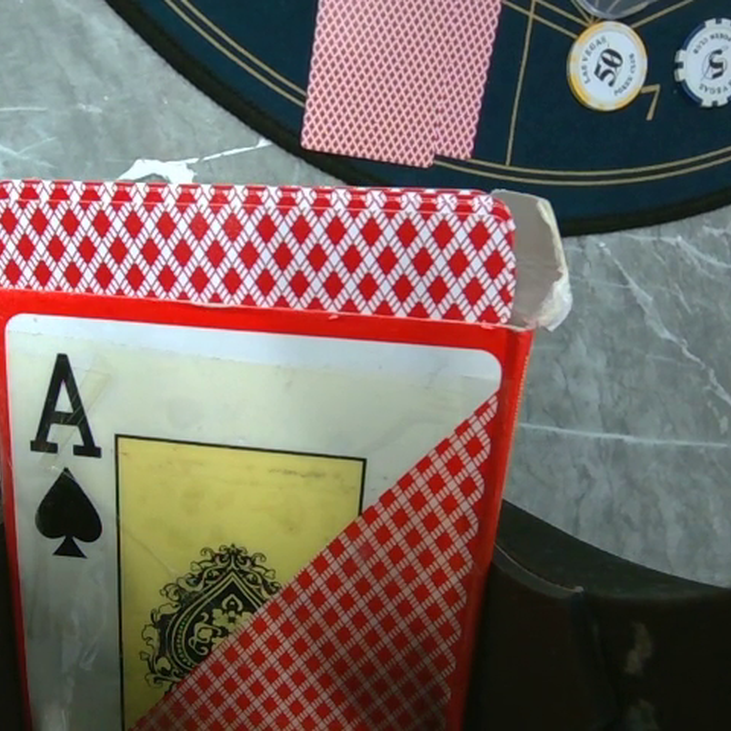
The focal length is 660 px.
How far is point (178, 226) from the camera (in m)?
0.076
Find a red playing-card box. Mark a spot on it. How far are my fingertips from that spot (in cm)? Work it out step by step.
Where the fingertips would meet: at (248, 445), depth ≈ 14.9 cm
Red playing-card box: at (363, 267), depth ≈ 7.4 cm
Forward = object depth - fingertip depth = 7.4 - 14.9 = -7.5 cm
Right of the fingertips ≈ 1.6 cm
Down from the fingertips ≈ -2.9 cm
Straight-line distance = √(forward² + right² + down²) = √((-7.5)² + 1.6² + (-2.9)²) = 8.2 cm
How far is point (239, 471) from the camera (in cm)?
8.1
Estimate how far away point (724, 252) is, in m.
0.343
